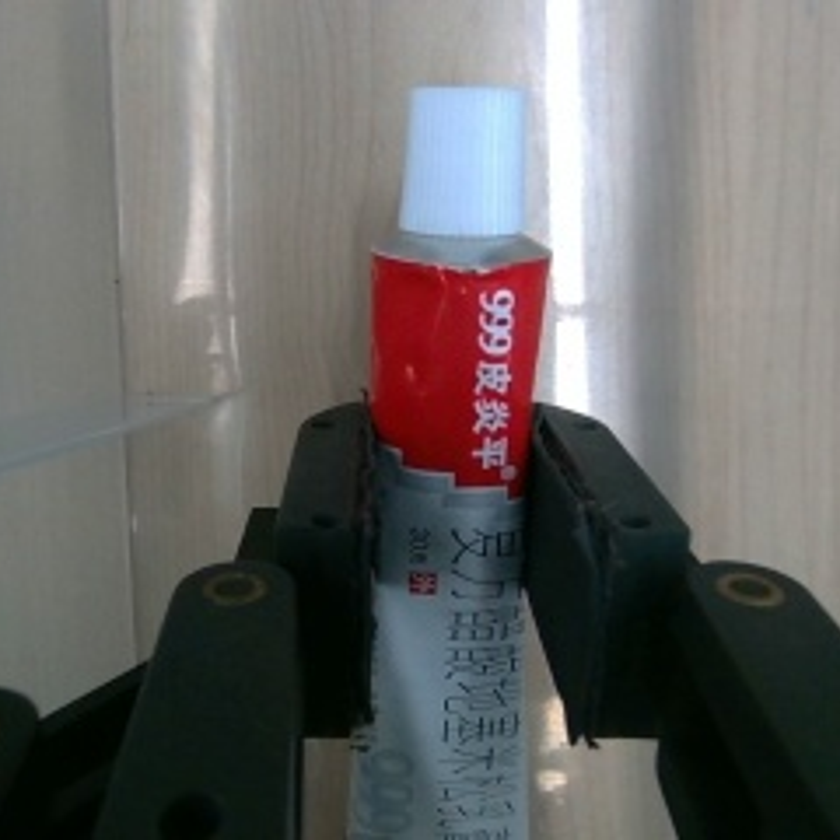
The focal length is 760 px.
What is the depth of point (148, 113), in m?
0.127
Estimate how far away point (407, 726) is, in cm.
9.6
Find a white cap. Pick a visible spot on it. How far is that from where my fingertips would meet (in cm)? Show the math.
Where the fingertips would meet: at (443, 463), depth ≈ 11.2 cm
White cap: at (463, 145), depth ≈ 8.8 cm
Forward = object depth - fingertip depth = 8.8 - 11.2 = -2.4 cm
Right of the fingertips ≈ 0.0 cm
Down from the fingertips ≈ -3.8 cm
Distance = sqrt(forward^2 + right^2 + down^2) = sqrt((-2.4)^2 + 0.0^2 + (-3.8)^2) = 4.5 cm
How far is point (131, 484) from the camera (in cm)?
13.4
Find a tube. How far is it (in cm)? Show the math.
Position in the image: (439, 785)
Edges: (381, 461), (528, 467)
Apparent size = sqrt((528 - 381)^2 + (467 - 461)^2) = 147 px
Actual size ≈ 1.8 cm
Distance from the camera = focal length * actual size / apparent size = 760 * 1.8 / 147 = 9.3 cm
